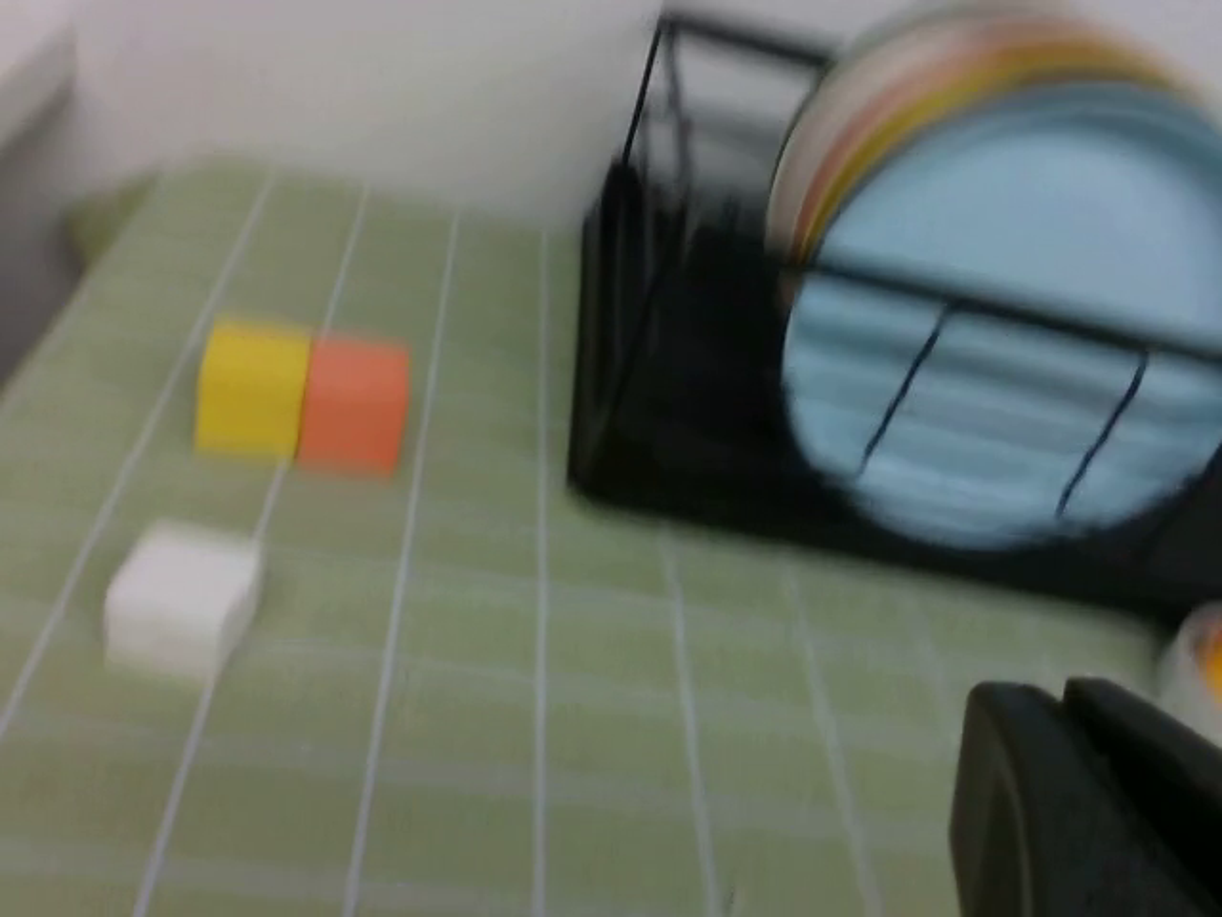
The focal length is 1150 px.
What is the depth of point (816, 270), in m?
0.401
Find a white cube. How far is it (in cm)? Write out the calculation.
Position in the image: (184, 591)
Edges: (111, 584), (250, 617)
Size in pixels = √((250 - 111)² + (617 - 584)²) = 143 px
Physical size ≈ 4.1 cm
Depth = focal length · physical size / size in pixels = 1150 · 4.1 / 143 = 33.0 cm
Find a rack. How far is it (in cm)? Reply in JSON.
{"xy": [680, 430], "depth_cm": 50.5}
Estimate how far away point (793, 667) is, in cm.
42.1
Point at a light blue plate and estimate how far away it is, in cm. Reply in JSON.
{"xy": [1072, 199], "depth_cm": 45.6}
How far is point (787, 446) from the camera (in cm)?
49.8
